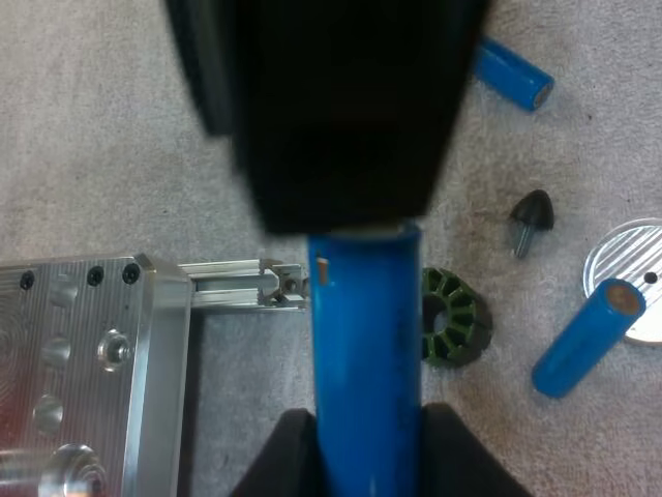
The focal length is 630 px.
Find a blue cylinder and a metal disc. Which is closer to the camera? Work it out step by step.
Blue cylinder: pixel (617, 304), depth ~ 22.2 cm
Metal disc: pixel (628, 254), depth ~ 24.8 cm
Compare the depths: 22.2 < 24.8
Closer to the camera: blue cylinder
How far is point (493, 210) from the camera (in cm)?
30.1
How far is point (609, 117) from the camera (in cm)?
29.0
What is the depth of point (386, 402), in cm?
8.3
